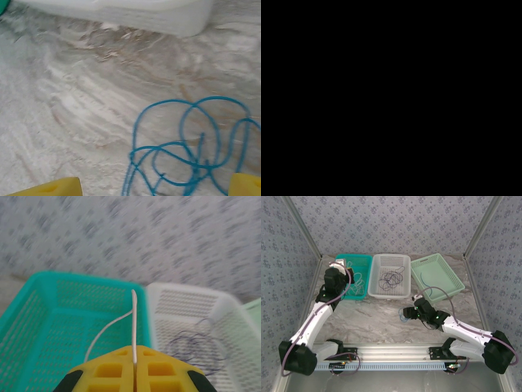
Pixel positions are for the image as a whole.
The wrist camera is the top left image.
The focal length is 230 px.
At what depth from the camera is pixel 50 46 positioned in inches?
10.79

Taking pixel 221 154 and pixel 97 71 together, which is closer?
pixel 221 154

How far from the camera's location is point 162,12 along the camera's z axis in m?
0.146

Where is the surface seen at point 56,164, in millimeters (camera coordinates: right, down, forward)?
(-69, 63, 227)

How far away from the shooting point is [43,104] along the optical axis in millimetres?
254

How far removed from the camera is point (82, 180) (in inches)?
8.32

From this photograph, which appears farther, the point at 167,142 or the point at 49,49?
the point at 49,49

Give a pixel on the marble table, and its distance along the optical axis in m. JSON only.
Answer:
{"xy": [51, 104], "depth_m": 0.251}

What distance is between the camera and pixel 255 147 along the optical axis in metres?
0.160

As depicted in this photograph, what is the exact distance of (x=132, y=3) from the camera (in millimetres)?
109

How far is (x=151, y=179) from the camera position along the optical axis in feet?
0.611

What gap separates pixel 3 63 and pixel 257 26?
0.285 m

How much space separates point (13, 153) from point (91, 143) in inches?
3.68

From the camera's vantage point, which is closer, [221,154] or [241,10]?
[221,154]

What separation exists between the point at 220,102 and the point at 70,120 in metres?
0.143

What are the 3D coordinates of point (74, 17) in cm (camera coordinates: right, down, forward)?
(-6.0, -8.8, 25.9)

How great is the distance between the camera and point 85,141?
22.1cm

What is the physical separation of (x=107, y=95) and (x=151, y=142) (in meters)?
0.063
